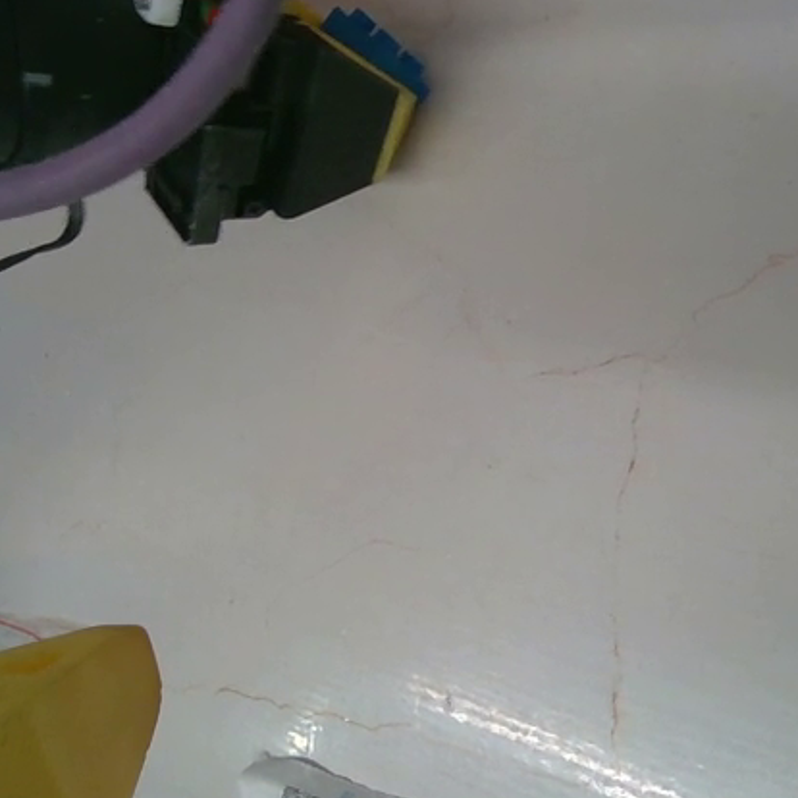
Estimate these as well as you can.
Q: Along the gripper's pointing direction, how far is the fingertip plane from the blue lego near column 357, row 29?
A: About 23.7 cm along the axis.
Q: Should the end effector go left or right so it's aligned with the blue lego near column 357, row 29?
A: Should be left.
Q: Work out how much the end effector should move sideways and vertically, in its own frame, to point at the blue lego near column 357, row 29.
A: Move the gripper 5.6 cm to the left and 6.8 cm up.
